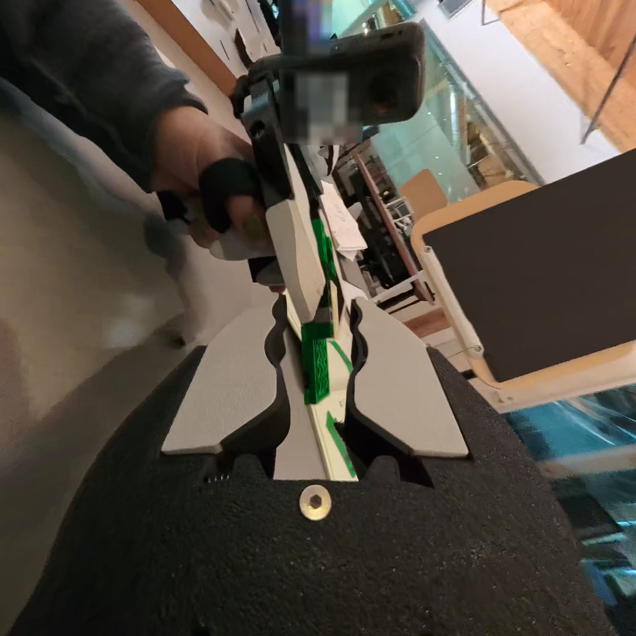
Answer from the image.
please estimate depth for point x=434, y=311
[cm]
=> 246.0
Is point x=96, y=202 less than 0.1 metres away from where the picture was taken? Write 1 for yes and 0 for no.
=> 0
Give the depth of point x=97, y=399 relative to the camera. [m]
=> 0.127
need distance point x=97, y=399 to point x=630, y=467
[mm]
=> 4459
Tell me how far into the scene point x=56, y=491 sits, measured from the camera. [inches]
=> 4.1
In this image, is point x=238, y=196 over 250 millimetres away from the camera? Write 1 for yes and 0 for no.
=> 0
